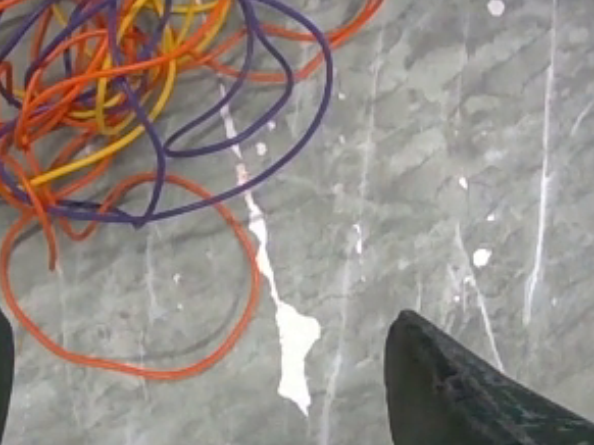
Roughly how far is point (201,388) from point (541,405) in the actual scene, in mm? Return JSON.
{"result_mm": 200}
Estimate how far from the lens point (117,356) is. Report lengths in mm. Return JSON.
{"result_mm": 278}
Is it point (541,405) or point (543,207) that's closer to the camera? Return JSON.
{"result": "point (541,405)"}
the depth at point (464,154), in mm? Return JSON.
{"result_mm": 333}
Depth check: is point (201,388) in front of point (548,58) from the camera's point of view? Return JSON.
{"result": true}
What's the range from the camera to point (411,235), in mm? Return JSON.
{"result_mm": 324}
